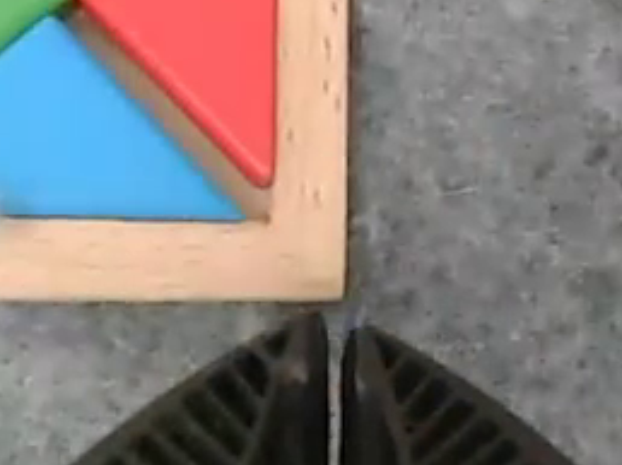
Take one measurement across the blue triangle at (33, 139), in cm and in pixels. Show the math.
True span ~ 2.4 cm
Opposite edges: (32, 216), (36, 24)
Span in pixels = sqrt((36 - 32)**2 + (216 - 24)**2) = 192 px
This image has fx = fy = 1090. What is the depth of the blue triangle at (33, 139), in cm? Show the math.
Distance = focal length * true span / span in pixels = 1090 * 2.4 / 192 = 13.6 cm
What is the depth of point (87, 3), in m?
0.138
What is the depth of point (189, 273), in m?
0.136
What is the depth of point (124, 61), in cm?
14.0
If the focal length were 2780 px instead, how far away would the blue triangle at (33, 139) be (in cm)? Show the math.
Distance = focal length * true span / span in pixels = 2780 * 2.4 / 192 = 34.8 cm
